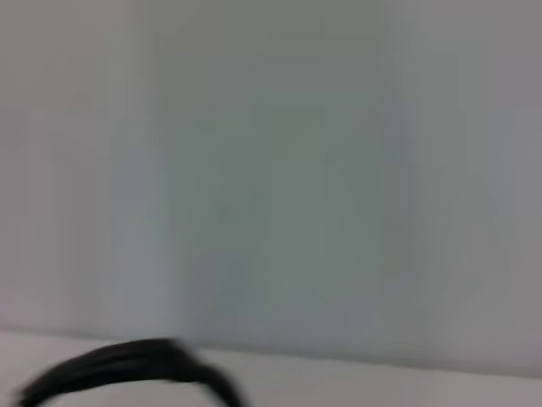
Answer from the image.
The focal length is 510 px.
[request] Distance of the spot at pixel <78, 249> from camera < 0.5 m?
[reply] no
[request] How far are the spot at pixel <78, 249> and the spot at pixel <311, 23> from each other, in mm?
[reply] Somewhere around 392 mm.
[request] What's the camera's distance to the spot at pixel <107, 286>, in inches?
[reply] I'd estimate 24.3 in.
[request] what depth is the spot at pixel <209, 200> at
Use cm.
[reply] Roughly 52.2 cm from the viewpoint.
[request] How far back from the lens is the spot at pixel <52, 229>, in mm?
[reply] It's roughly 635 mm from the lens.
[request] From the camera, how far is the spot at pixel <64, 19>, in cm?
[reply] Estimated at 54.2 cm.
